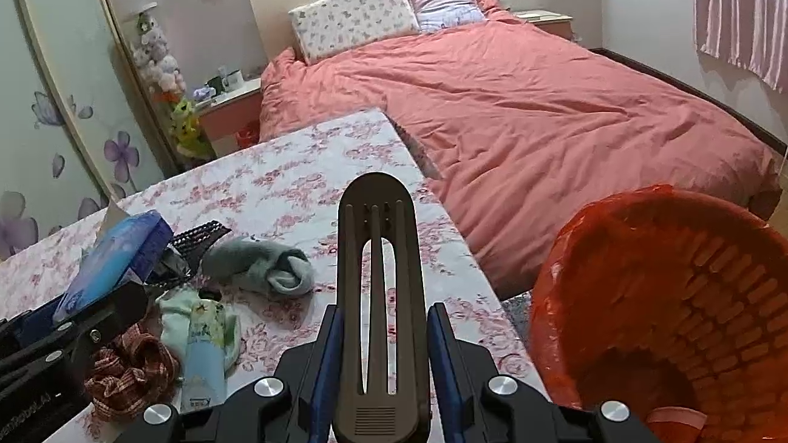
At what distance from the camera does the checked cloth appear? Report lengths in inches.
7.6
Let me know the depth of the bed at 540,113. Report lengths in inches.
37.9
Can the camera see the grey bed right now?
No
